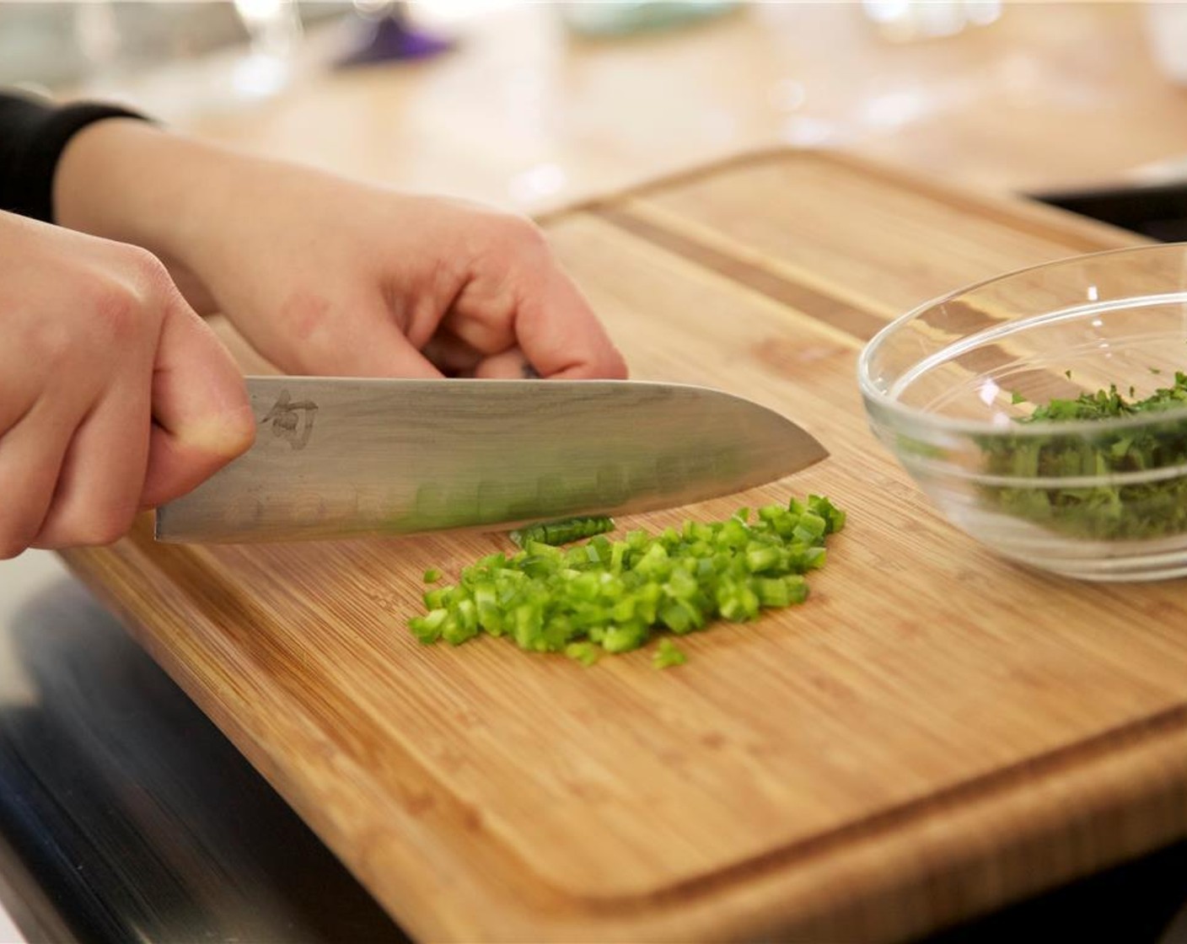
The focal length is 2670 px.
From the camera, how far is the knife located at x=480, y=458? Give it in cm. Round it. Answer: Somewhere near 69 cm.
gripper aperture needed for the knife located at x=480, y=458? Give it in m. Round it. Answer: My estimate is 0.04 m.
